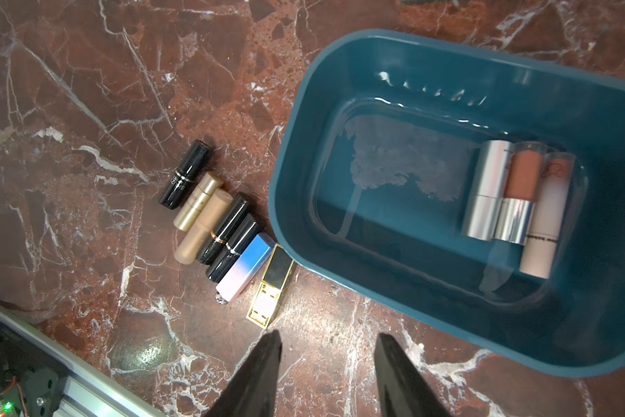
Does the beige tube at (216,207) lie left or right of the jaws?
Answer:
left
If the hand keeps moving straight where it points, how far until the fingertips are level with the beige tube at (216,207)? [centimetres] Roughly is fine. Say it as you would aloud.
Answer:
fifteen centimetres
